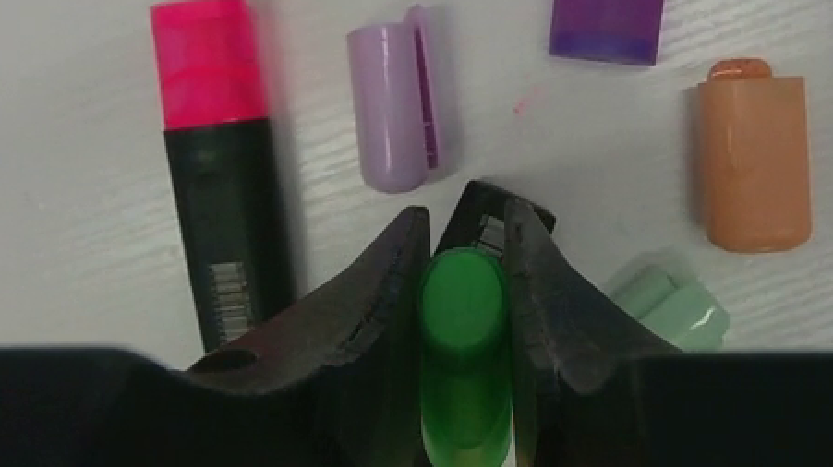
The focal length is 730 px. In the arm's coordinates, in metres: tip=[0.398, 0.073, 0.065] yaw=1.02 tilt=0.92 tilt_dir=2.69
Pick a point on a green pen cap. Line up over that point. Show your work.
Green pen cap: pixel (462, 290)
Where the gripper would land: (486, 212)
Gap right in the picture ≈ 0.003 m
Gap up in the picture ≈ -0.009 m
Picture right, in the arm's axes = (cos(yaw), sin(yaw)) = (cos(1.02), sin(1.02)) = (0.523, 0.852)
Picture up, in the arm's axes = (-sin(yaw), cos(yaw)) = (-0.852, 0.523)
Move = gap right × picture right + gap up × picture up = 0.003 × (0.523, 0.852) + (-0.009) × (-0.852, 0.523) = (0.009, -0.002) m
New position = tip + move = (0.398, 0.073) + (0.009, -0.002) = (0.407, 0.071) m
Length of the move = √(0.009² + (-0.002)²) = 0.009 m
Already lined up (within 0.02 m)? 0.009 < 0.02, so yes
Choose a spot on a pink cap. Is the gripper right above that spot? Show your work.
Pink cap: pixel (204, 35)
Where the gripper would land: (486, 212)
Gap right in the picture ≈ -0.069 m
Gap up in the picture ≈ 0.044 m
Picture right, in the arm's axes = (cos(yaw), sin(yaw)) = (cos(1.02), sin(1.02)) = (0.523, 0.852)
Picture up, in the arm's axes = (-sin(yaw), cos(yaw)) = (-0.852, 0.523)
Move = gap right × picture right + gap up × picture up = -0.069 × (0.523, 0.852) + 0.044 × (-0.852, 0.523) = (-0.074, -0.036) m
New position = tip + move = (0.398, 0.073) + (-0.074, -0.036) = (0.324, 0.037) m
Length of the move = √((-0.074)² + (-0.036)²) = 0.082 m
Lined up (within 0.02 m)? 0.082 ≥ 0.02, so no
